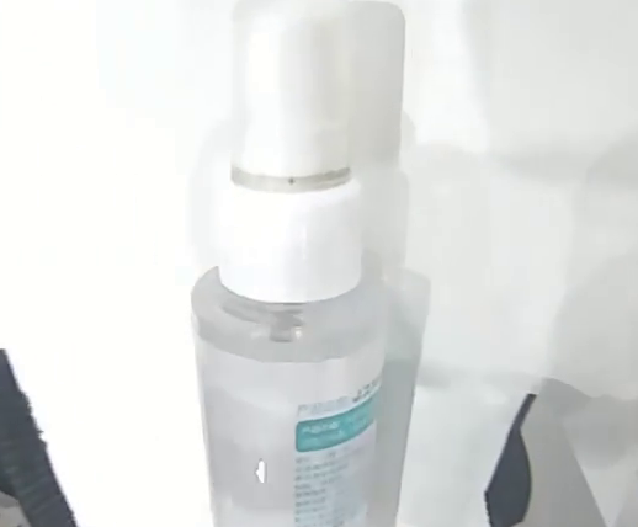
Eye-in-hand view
Say the depth of the point at (319, 265). (in millimetres)
Approx. 107 millimeters

Given the point at (372, 415) and the point at (116, 156), return the one closer to the camera.
The point at (372, 415)

At what distance from the camera does the point at (371, 223) appear? (in millimetres)
Approx. 126 millimeters

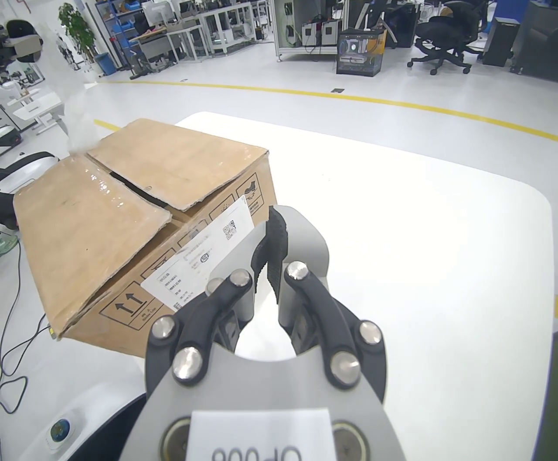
Say the depth of the point at (458, 53). (in millimetres)
Approx. 2143 millimeters

Given the point at (300, 211) and the point at (360, 24), return the one closer to the camera.
The point at (300, 211)

At what distance from the camera does the point at (217, 109) appear? (in millimetres)
Approx. 2327 millimeters

